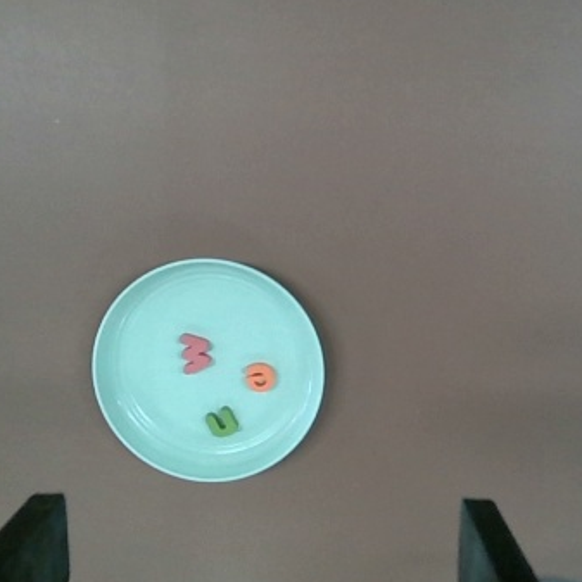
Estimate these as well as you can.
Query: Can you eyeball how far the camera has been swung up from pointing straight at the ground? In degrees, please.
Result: 12
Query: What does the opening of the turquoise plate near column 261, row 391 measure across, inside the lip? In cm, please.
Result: 18.8
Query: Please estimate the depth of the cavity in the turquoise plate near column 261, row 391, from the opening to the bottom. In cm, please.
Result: 1.9
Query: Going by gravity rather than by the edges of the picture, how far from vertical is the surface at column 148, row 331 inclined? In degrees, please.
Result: 83
